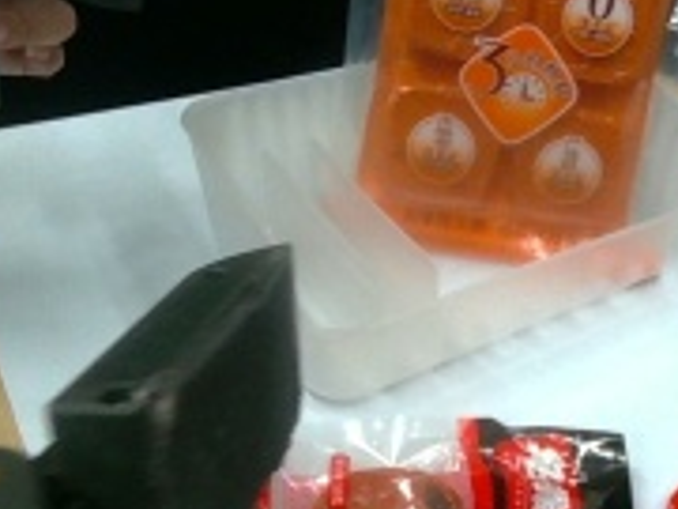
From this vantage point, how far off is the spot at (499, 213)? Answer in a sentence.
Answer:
From where the picture was taken, the spot at (499, 213) is about 0.438 m away.
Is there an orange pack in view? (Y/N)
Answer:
Y
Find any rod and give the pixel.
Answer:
I don't see the rod anywhere in the frame.
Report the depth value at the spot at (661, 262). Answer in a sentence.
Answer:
Measured from the camera, the spot at (661, 262) is 0.422 m away.
